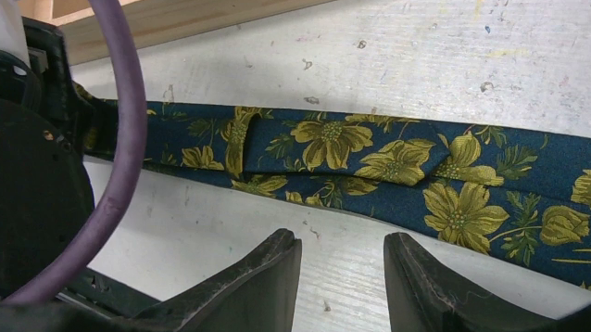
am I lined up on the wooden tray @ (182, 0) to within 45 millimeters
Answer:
no
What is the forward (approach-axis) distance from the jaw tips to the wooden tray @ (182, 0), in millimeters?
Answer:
168 millimeters
